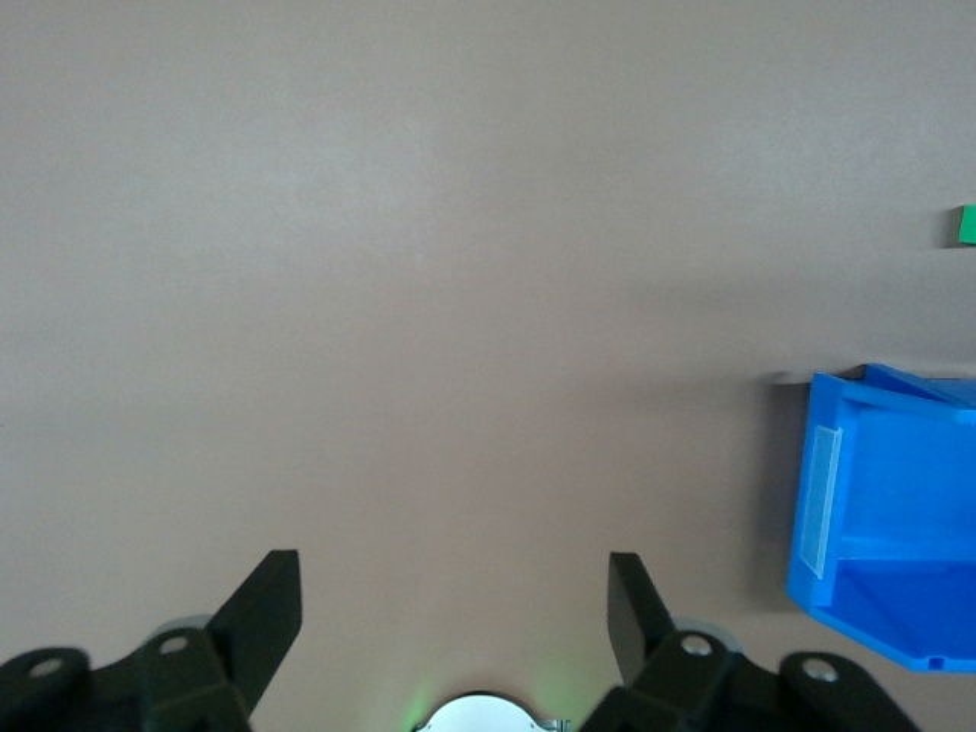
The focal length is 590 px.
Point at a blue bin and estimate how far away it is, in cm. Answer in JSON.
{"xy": [882, 560], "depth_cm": 62.3}
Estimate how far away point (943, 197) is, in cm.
53.7
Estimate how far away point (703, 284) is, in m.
0.561
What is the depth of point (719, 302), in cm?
56.3
